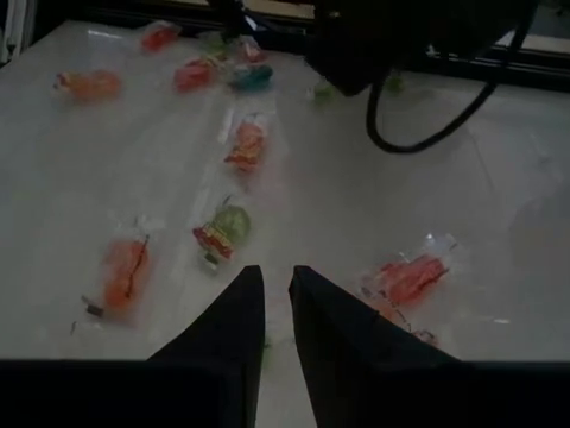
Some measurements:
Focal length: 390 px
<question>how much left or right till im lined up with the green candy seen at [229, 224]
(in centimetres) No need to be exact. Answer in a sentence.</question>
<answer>With respect to the gripper tips, the lateral displacement of the green candy seen at [229, 224] is 2 cm to the left.</answer>
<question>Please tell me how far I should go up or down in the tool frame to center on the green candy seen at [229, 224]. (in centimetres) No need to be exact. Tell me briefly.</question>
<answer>Move the gripper 4 cm down.</answer>
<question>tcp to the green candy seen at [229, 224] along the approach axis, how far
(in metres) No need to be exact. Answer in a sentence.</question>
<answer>Along the gripper's pointing direction, the green candy seen at [229, 224] lies ahead of the fingertips by 0.13 m.</answer>
